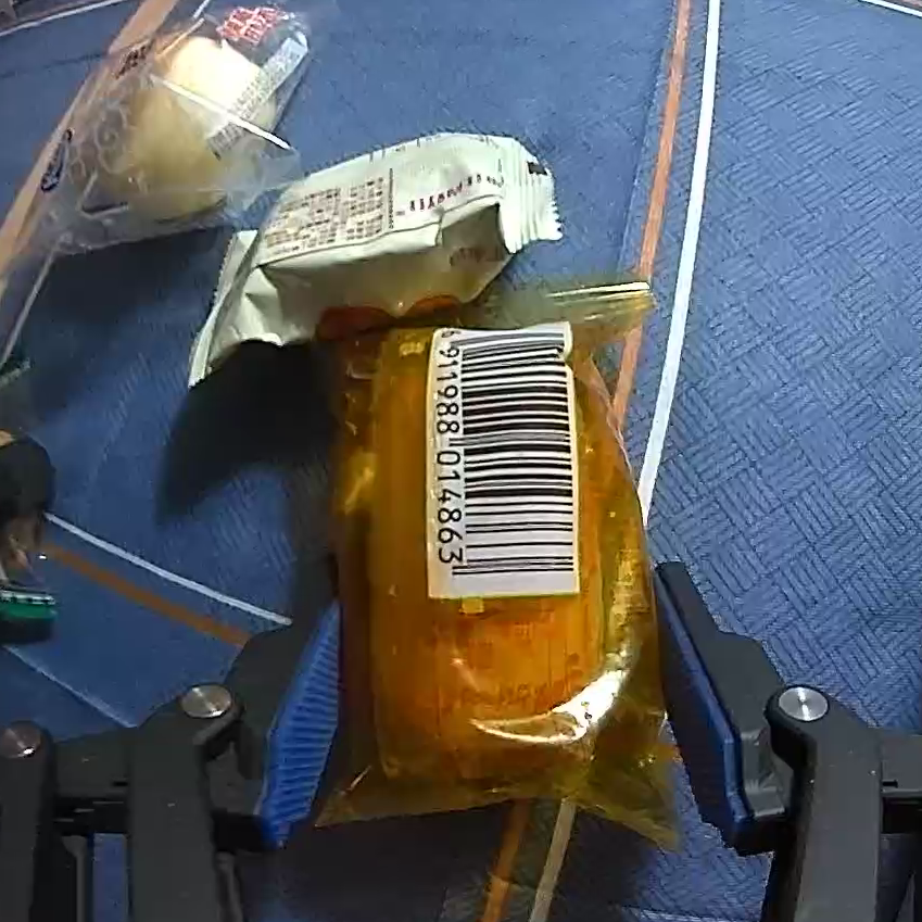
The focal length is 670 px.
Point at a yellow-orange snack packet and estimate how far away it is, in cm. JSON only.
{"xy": [499, 659], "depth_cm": 9.6}
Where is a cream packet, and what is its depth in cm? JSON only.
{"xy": [408, 228], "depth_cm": 12.8}
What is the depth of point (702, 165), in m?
0.162
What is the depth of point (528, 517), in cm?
10.2
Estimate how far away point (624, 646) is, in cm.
10.3
